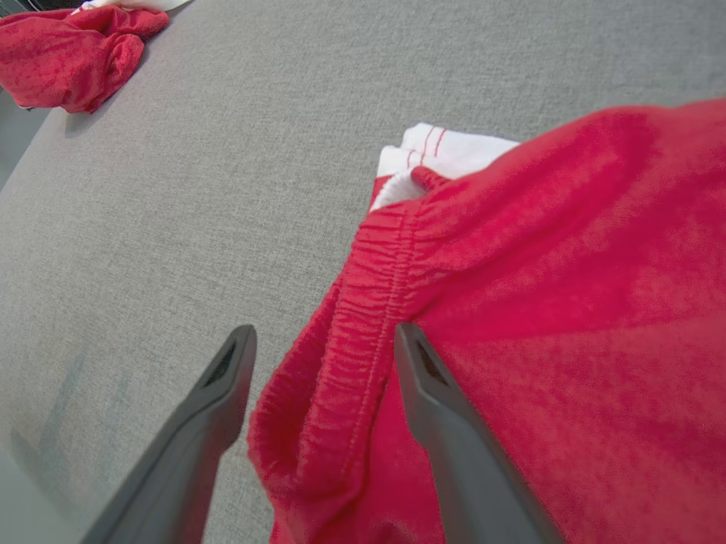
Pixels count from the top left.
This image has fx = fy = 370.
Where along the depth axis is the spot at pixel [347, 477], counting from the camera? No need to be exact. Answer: 10 centimetres
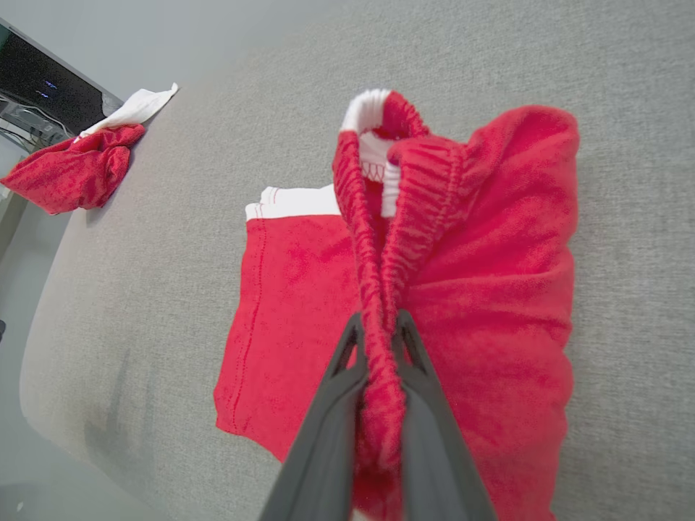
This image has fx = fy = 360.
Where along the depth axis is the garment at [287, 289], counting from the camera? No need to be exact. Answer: 22 centimetres
